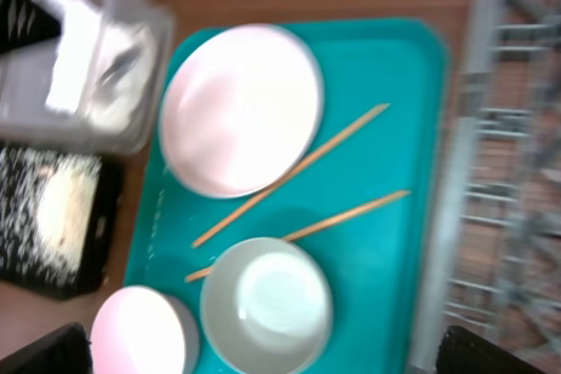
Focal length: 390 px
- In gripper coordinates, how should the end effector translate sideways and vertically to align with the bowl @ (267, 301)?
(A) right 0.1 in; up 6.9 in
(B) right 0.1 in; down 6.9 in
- B
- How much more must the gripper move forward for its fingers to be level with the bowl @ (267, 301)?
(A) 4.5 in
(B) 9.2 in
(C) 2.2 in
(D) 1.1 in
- B
